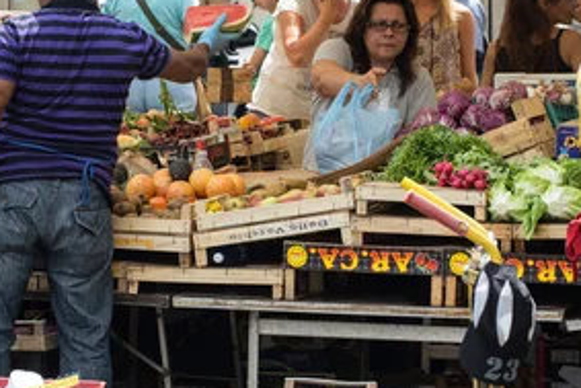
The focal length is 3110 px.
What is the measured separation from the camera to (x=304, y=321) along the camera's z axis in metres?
12.1

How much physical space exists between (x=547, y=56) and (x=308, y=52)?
1179 millimetres

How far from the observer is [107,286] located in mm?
12032

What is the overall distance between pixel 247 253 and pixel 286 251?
1.52 ft

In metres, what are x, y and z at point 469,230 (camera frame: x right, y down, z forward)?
(0.47, 0.10, 8.19)

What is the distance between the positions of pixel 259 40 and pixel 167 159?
16.2 feet

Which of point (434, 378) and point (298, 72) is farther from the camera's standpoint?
point (298, 72)

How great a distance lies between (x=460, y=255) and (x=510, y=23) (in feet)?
13.6

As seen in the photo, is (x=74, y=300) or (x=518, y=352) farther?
(x=74, y=300)

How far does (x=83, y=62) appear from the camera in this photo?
38.4ft

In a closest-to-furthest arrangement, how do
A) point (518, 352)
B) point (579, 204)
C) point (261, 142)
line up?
point (518, 352) < point (579, 204) < point (261, 142)

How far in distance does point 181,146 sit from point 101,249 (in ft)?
7.40

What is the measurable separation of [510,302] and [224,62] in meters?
12.2

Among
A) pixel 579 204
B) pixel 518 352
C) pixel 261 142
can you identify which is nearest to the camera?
pixel 518 352

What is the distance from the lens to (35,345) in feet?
40.2

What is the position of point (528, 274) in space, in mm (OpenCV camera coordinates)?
(877, 295, 11483)

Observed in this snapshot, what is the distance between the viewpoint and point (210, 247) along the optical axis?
12.1 meters

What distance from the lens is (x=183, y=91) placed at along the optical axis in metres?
18.2

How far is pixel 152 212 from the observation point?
1245 cm

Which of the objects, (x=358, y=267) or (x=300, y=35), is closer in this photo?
(x=358, y=267)

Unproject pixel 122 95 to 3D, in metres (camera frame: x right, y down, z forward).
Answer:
(-0.65, -0.38, 11.98)

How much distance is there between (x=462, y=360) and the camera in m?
8.37

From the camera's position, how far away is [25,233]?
1175cm
